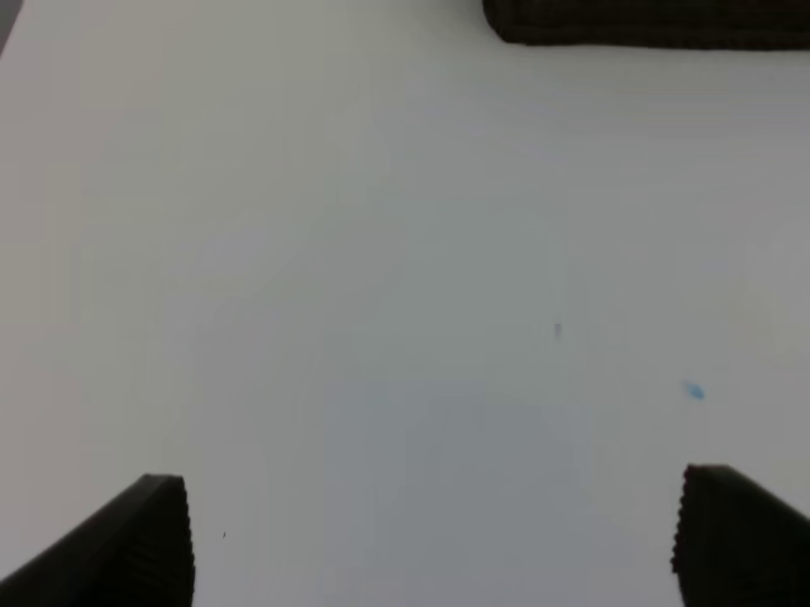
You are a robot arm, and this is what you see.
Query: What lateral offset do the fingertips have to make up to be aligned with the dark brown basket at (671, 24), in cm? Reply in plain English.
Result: Laterally, the dark brown basket at (671, 24) lies away from the gripper tips by 15.8 centimetres to the right.
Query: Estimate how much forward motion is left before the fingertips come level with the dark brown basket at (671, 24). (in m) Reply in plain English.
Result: The axial distance from the jaws to the dark brown basket at (671, 24) is 0.402 metres.
